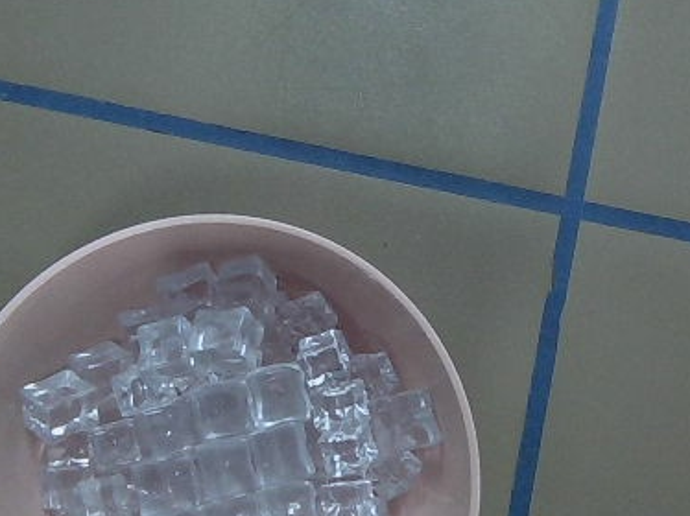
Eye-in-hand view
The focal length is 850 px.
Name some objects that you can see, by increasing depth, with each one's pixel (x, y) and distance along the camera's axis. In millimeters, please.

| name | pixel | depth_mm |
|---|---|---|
| clear ice cube | [222, 408] | 354 |
| clear ice cube | [226, 467] | 354 |
| clear ice cube | [281, 454] | 356 |
| clear ice cube | [279, 393] | 356 |
| clear ice cube | [165, 432] | 356 |
| clear ice cube | [404, 421] | 359 |
| clear ice cube | [137, 389] | 361 |
| clear ice cube | [61, 404] | 362 |
| clear ice cube | [325, 356] | 364 |
| clear ice cube | [115, 445] | 364 |
| clear ice cube | [187, 290] | 366 |
| clear ice cube | [377, 371] | 371 |
| clear ice cube | [102, 362] | 372 |

